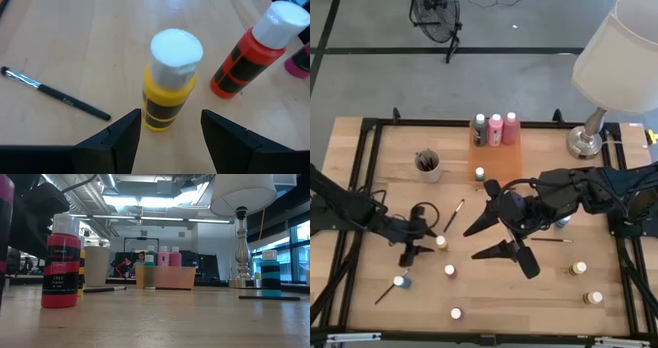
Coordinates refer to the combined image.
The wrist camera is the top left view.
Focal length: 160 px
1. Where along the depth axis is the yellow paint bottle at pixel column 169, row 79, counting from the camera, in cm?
Close to 8.1 centimeters.
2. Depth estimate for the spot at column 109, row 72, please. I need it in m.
About 0.185 meters from the camera.
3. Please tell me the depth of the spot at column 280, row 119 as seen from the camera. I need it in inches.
It's about 6.9 inches away.
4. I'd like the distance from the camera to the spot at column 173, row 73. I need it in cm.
Approximately 7.8 centimeters.
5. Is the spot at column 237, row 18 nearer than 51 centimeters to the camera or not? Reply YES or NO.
YES
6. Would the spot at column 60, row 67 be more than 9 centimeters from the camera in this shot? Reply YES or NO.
YES
